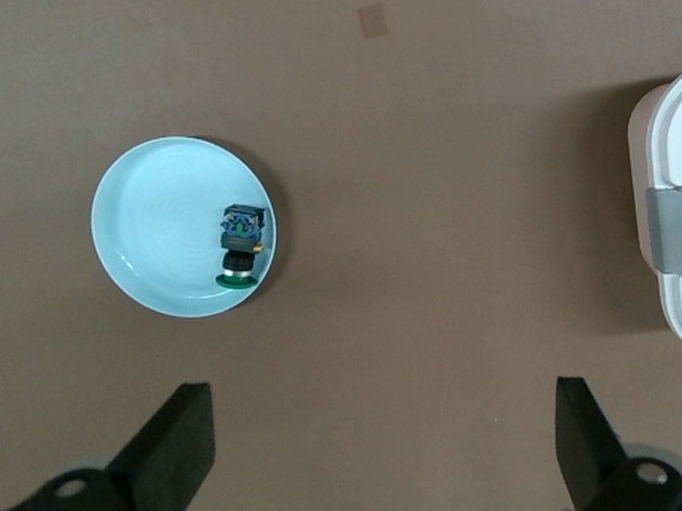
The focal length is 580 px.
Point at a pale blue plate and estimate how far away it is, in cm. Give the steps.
Location: (161, 200)
Endpoints: (183, 138), (183, 316)
Size in pixels = 316 - 138 = 178 px
True size ≈ 18.3 cm
Distance from the camera = focal length · true size / size in pixels = 580 · 18.3 / 178 = 59.6 cm
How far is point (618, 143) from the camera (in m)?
0.57
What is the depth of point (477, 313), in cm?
59.9
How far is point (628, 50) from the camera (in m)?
0.55
